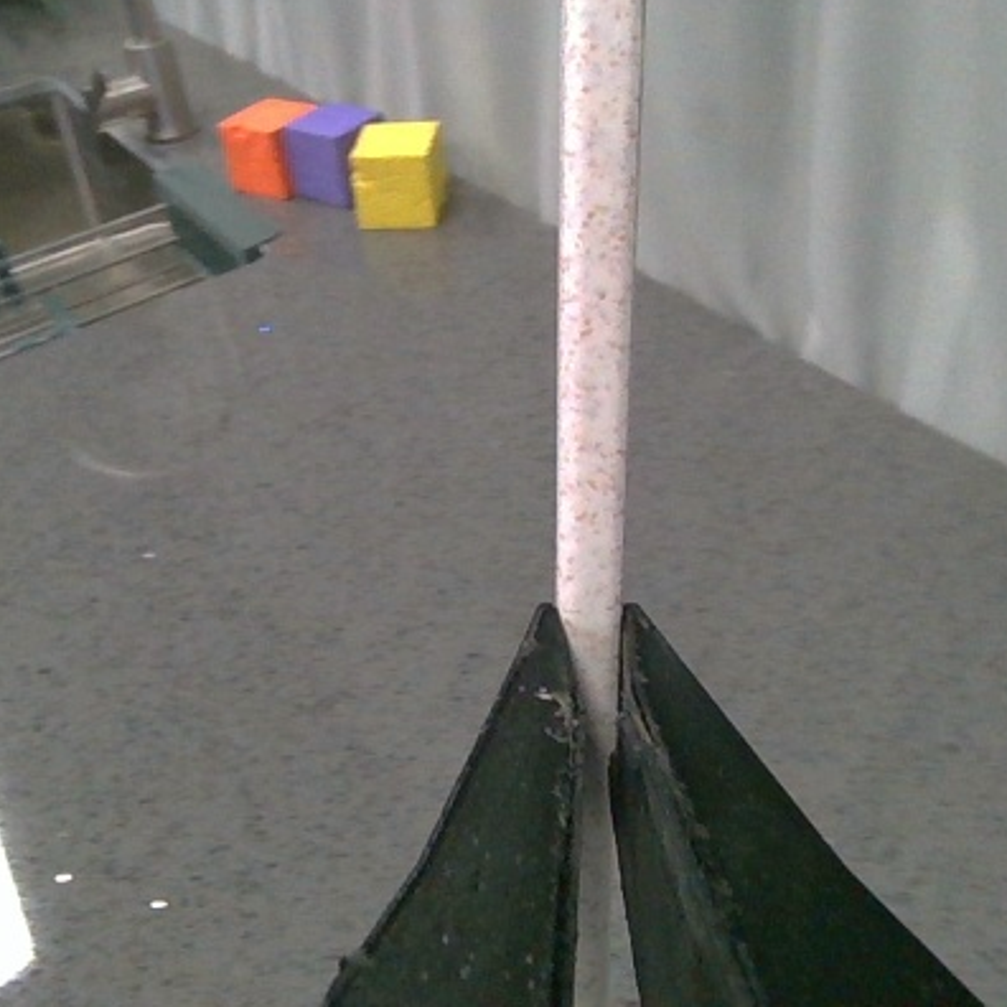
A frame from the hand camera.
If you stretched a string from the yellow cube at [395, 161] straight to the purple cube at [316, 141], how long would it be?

0.089 m

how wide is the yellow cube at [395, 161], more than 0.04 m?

yep

